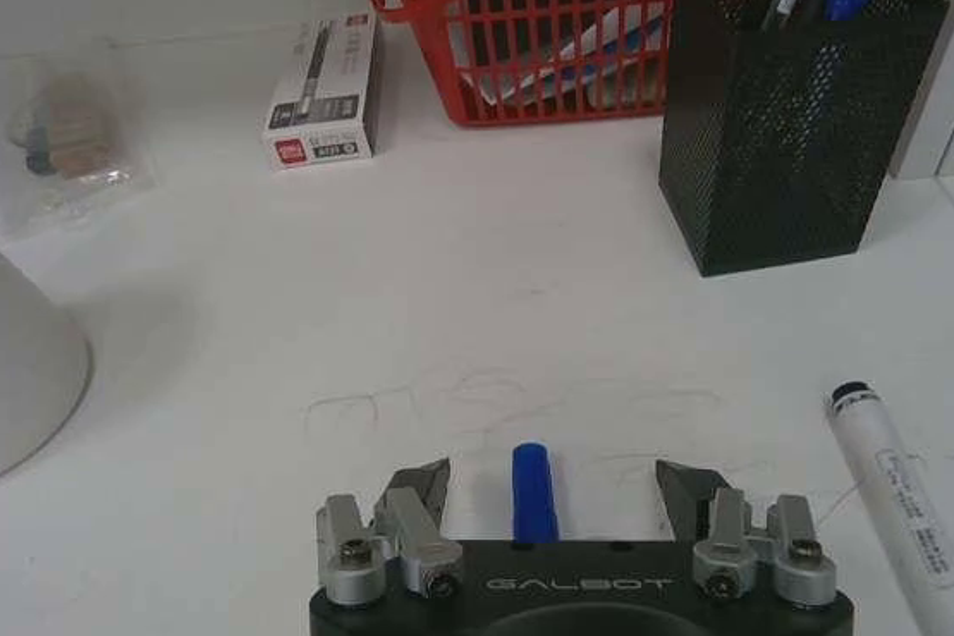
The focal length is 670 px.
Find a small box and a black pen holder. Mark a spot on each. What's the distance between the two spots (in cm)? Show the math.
Small box: at (322, 112), depth ≈ 37.5 cm
Black pen holder: at (784, 121), depth ≈ 24.1 cm
Offset in the image plane ≈ 21.2 cm
Depth offset = 37.5 - 24.1 = 13.4 cm
Distance = √(offset in the image plane² + depth offset²) = √(21.2² + 13.4²) = 25.1 cm
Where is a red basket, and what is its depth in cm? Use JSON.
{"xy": [537, 9], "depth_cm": 32.4}
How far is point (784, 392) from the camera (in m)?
0.253
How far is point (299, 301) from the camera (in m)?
0.310
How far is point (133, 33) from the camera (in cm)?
50.6
